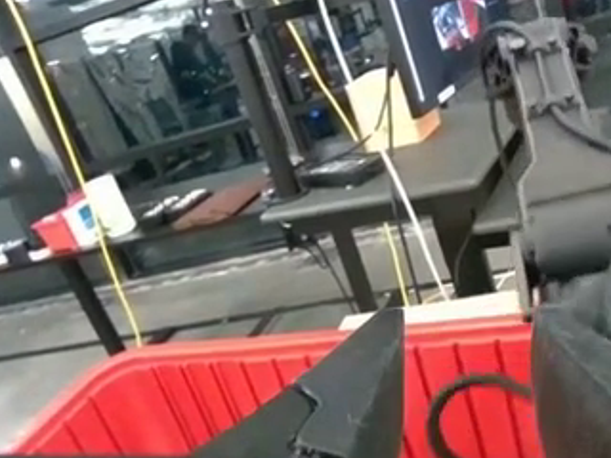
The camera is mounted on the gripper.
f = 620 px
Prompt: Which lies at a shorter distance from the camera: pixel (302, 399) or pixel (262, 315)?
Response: Pixel (302, 399)

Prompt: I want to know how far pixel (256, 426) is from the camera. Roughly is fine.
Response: 7 centimetres

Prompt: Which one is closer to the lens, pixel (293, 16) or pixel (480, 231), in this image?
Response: Pixel (480, 231)

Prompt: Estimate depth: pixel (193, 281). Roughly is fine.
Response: 381 centimetres

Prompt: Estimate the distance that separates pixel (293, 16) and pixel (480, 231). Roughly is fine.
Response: 55 centimetres

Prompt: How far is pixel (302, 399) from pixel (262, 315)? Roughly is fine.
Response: 300 centimetres

